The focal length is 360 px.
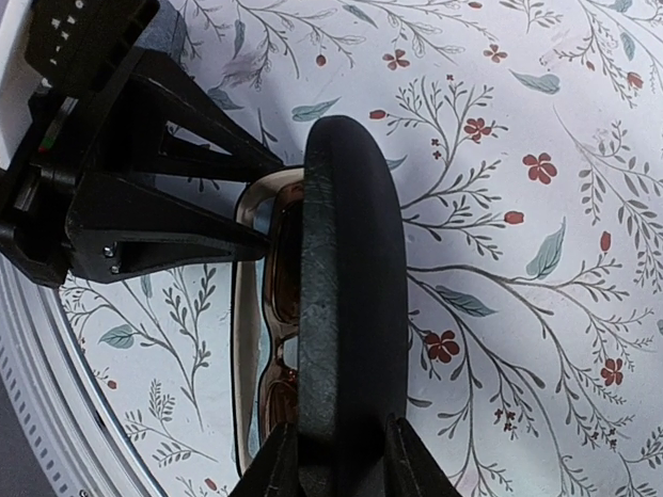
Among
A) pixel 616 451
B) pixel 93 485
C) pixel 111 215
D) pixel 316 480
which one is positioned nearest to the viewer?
pixel 316 480

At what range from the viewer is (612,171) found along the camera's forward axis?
0.14 meters

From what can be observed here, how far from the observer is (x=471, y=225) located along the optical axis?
0.510ft

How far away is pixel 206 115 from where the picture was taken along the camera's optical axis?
13.5cm

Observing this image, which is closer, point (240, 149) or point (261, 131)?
point (240, 149)

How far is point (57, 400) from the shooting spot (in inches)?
7.93

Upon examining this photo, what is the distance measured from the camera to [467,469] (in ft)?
0.46

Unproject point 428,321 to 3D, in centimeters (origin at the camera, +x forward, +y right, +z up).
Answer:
(15.4, 4.3, -3.2)

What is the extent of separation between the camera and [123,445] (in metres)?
0.18

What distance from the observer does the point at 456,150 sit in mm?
162

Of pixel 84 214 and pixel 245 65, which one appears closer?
pixel 84 214

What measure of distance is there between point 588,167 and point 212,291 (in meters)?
0.20

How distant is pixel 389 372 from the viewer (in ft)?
0.32

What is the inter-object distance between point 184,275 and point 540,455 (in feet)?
0.67

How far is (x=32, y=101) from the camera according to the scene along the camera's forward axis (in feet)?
0.31

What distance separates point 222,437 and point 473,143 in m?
0.20

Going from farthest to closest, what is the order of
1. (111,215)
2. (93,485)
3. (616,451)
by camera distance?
(93,485) → (616,451) → (111,215)

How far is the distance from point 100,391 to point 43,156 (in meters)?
0.17

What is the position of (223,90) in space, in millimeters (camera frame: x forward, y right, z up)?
(198, -65, 95)

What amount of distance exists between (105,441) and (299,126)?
0.768 ft

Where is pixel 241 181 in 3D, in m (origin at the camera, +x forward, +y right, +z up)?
(0.168, -0.043, 0.032)

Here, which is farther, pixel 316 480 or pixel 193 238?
pixel 193 238

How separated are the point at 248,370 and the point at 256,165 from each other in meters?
0.09
